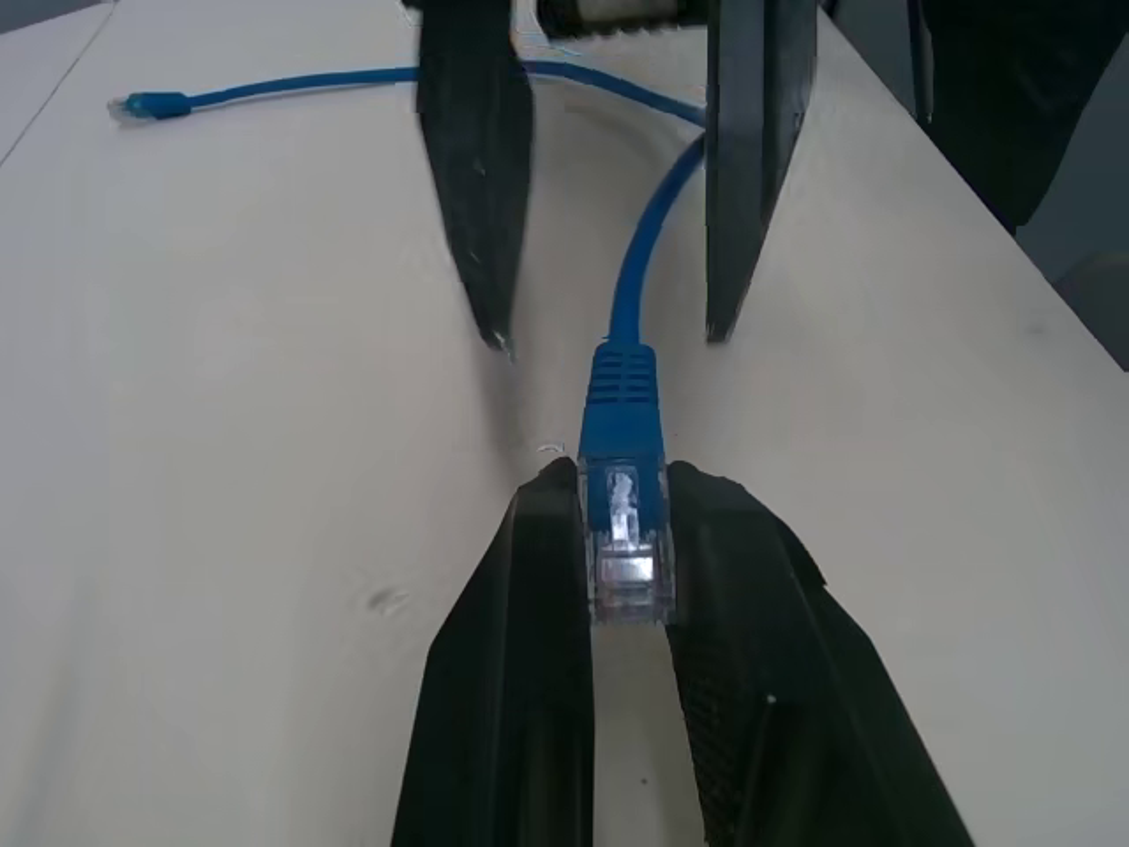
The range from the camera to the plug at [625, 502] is 8.9 centimetres.
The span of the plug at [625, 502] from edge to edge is 1.1 centimetres.
